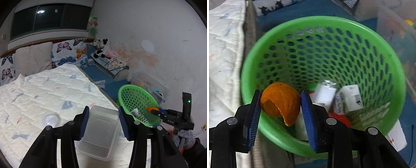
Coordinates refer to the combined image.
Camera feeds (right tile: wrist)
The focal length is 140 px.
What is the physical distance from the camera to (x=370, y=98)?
1.000ft

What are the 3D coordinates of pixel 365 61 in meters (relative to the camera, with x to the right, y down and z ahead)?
(0.123, -0.046, 0.306)

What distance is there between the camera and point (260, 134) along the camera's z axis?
177 mm

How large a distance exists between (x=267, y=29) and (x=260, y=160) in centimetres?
85.3

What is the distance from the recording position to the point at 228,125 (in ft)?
0.230

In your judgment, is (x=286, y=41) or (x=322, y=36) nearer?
(x=286, y=41)

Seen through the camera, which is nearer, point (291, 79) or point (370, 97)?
point (370, 97)

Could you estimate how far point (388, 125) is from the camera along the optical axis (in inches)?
6.63

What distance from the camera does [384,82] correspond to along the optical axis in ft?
0.835

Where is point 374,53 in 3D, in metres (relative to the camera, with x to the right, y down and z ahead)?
(0.133, -0.058, 0.275)

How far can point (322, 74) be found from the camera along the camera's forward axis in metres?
0.420

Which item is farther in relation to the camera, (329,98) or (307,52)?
(329,98)

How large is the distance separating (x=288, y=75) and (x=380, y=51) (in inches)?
9.06

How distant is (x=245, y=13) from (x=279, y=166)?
0.428 m

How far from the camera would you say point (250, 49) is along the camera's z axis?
0.895 ft

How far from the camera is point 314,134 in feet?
0.266

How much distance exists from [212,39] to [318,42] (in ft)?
0.908
